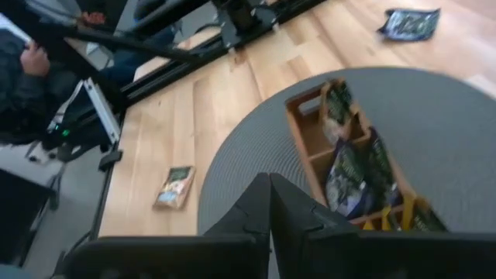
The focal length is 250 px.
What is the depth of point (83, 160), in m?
2.269
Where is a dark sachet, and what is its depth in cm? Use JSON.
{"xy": [349, 196], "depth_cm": 22.6}
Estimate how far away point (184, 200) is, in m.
0.377
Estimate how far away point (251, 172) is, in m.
0.351
